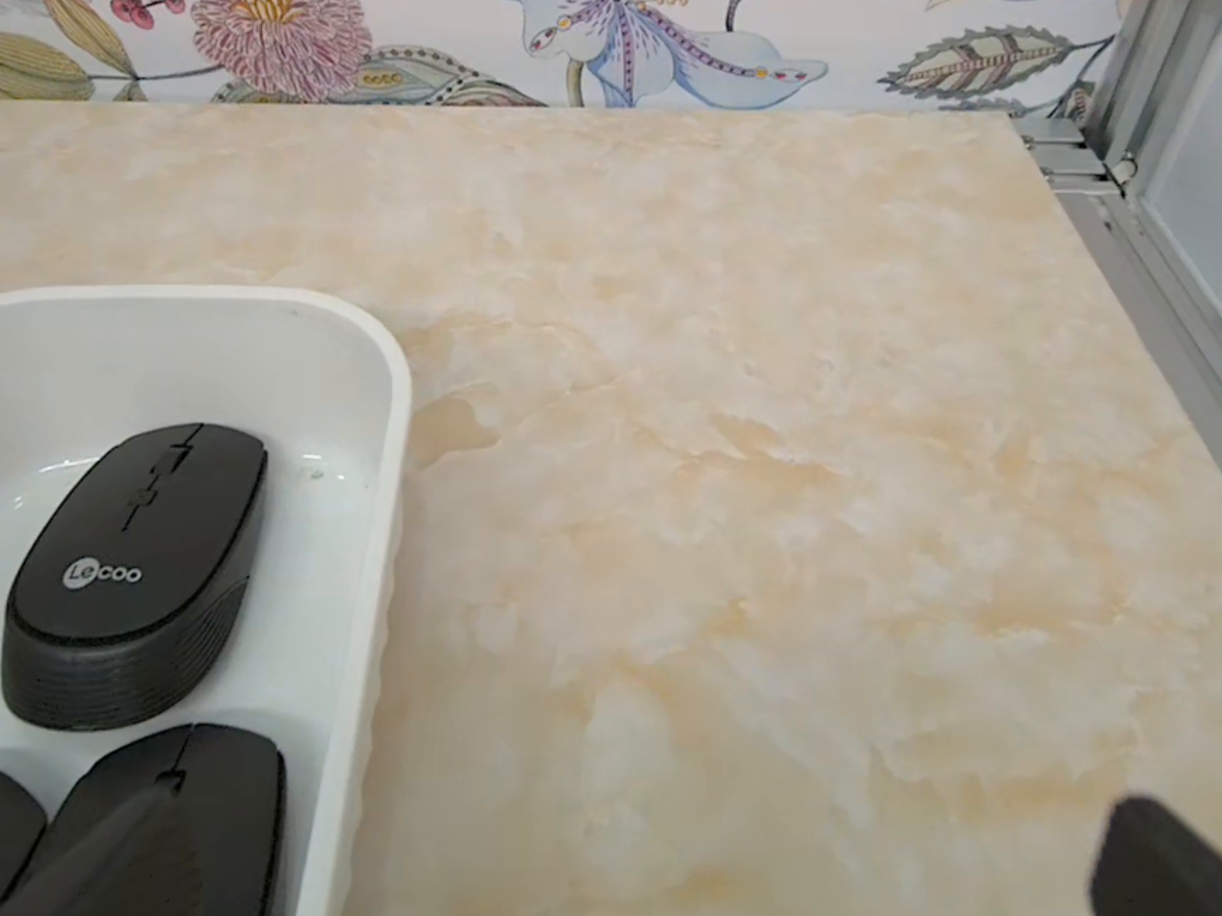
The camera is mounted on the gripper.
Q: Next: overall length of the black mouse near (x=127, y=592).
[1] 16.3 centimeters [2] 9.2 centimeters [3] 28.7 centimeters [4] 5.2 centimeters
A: 2
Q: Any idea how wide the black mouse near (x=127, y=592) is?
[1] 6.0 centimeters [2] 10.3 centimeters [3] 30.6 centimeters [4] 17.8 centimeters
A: 1
